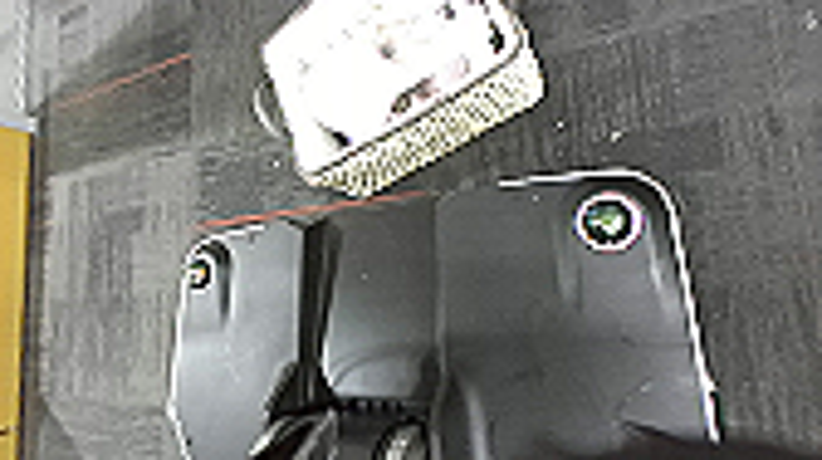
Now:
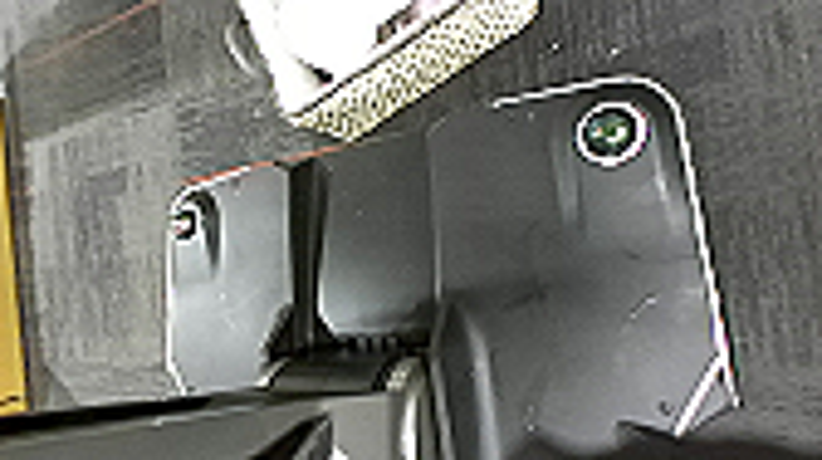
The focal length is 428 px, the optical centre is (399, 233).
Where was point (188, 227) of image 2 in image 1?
[202, 277]
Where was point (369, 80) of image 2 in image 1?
[384, 147]
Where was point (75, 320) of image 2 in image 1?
[77, 353]
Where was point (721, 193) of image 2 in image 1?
[718, 275]
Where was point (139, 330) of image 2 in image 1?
[140, 369]
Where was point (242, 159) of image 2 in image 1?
[257, 207]
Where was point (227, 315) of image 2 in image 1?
[232, 367]
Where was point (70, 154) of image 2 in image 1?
[92, 190]
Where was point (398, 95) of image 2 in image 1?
[410, 160]
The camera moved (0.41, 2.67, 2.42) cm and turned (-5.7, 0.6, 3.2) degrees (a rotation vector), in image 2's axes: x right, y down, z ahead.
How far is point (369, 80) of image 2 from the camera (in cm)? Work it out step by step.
Match in image 1: (384, 147)
Lens distortion: small
Corrected for the turn = (384, 147) rotated by (5.7, -0.6, -3.2) degrees = (373, 103)
Disparity in y = 103 - 80 = 23 px
Pixels from centre = 103 - 233 = -130 px
Depth = (focal length * move down - pixels from centre * move ahead) / disparity = (428 * 2.67 - (-130) * 2.42) / 23 = (1142.76 - (-314.6)) / 23 = 1457.36 / 23 = 63.4 cm
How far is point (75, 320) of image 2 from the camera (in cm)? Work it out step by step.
Match in image 1: (77, 353)
Lens distortion: small
Corrected for the turn = (77, 353) rotated by (5.7, -0.6, -3.2) degrees = (84, 326)
Disparity in x = 84 - 75 = 9 px, too small to triangulate
Estimated depth ~ 120.1 cm
